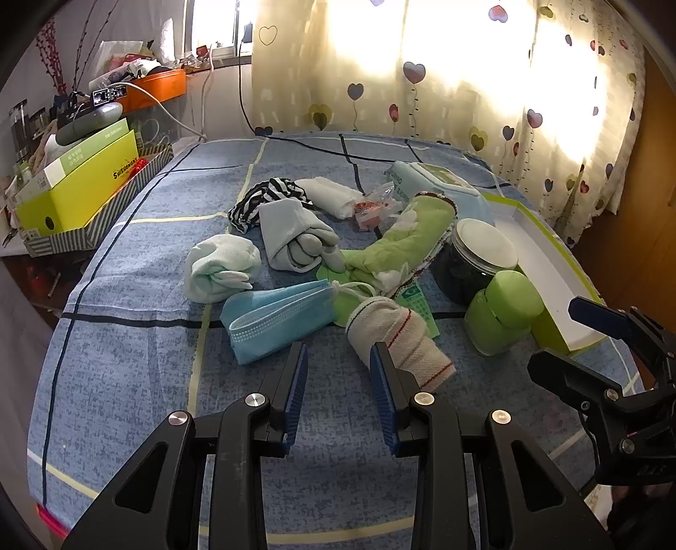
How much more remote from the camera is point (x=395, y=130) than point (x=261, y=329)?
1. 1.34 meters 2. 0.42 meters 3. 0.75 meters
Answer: 2
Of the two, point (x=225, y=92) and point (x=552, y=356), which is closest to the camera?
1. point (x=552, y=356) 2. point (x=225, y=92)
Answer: 1
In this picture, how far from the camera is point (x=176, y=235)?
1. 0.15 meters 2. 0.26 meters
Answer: 2
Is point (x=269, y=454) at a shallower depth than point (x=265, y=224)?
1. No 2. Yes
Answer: 2
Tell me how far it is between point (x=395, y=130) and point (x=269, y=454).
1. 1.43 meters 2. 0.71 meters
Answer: 2
